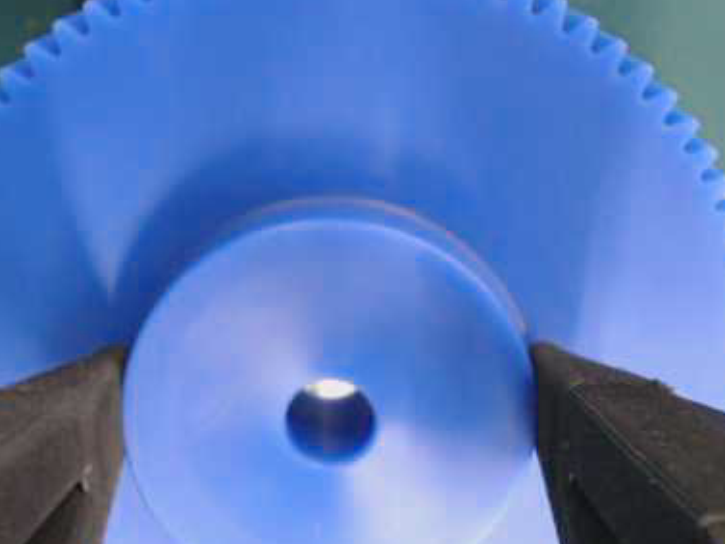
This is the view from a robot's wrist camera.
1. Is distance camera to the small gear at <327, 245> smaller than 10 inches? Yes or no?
yes
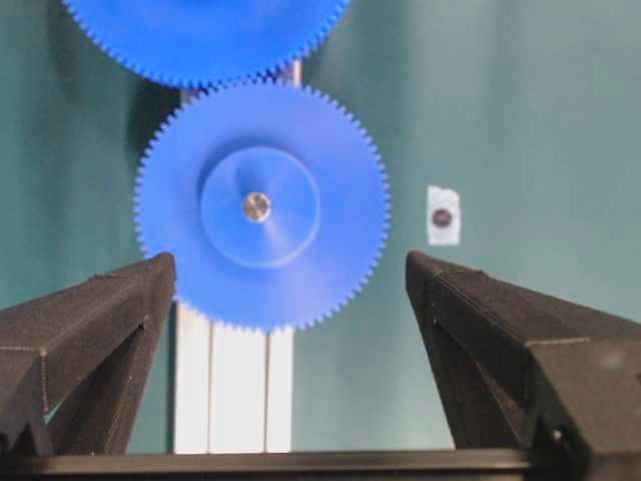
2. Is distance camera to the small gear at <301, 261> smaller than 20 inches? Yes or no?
yes
